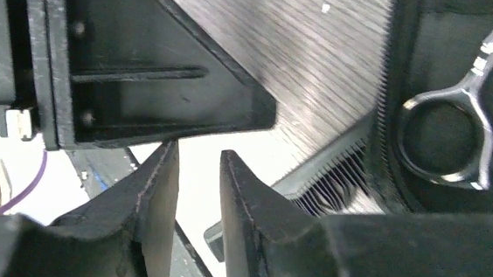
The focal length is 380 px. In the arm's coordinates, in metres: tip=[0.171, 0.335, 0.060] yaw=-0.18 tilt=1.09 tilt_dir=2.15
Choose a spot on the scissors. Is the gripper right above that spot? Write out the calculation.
Scissors: at (459, 96)
Spot straight below the gripper: (273, 136)
Offset right in the picture ≈ 0.077 m
Offset up in the picture ≈ 0.029 m
Picture right, in the arm's axes = (cos(yaw), sin(yaw)) = (cos(-0.18), sin(-0.18)) = (0.984, -0.179)
Picture up, in the arm's axes = (-sin(yaw), cos(yaw)) = (0.179, 0.984)
Move = offset right × picture right + offset up × picture up = 0.077 × (0.984, -0.179) + 0.029 × (0.179, 0.984) = (0.081, 0.015) m
Goal = tip + move = (0.171, 0.335) + (0.081, 0.015) = (0.252, 0.350) m
Length of the move = √(0.081² + 0.015²) = 0.082 m
Lined up (within 0.02 m)? 0.082 ≥ 0.02, so no
